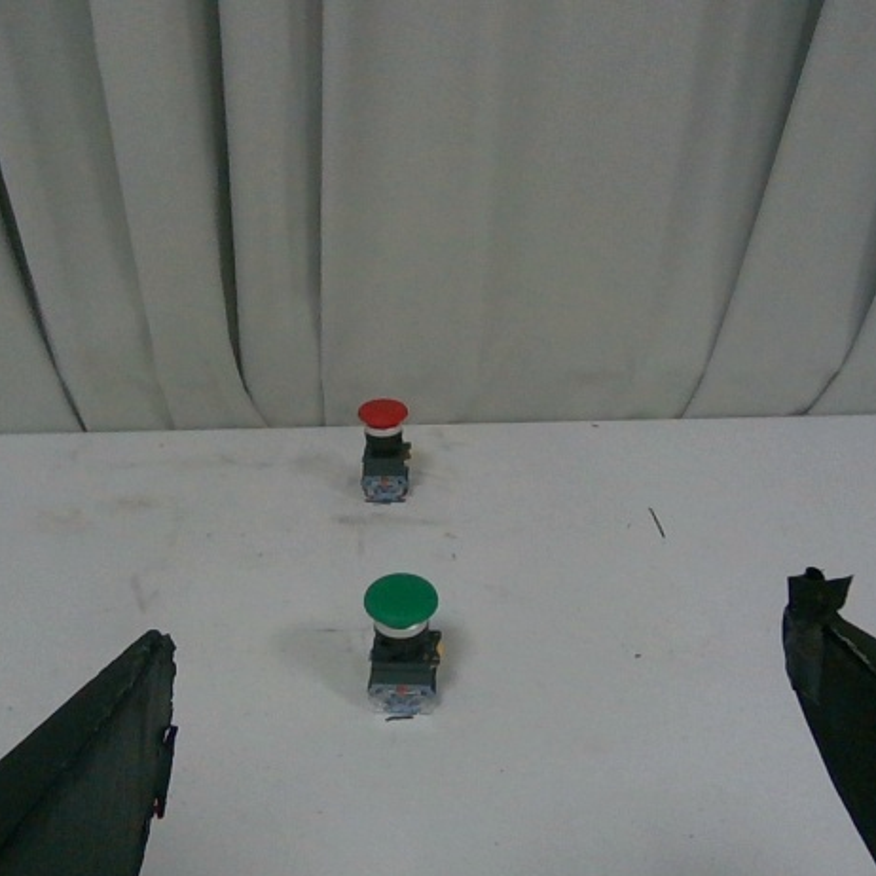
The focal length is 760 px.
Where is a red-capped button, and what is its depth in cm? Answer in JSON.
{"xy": [382, 412], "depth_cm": 57.1}
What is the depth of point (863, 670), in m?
0.085
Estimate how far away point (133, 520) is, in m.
0.588
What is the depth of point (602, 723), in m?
0.406
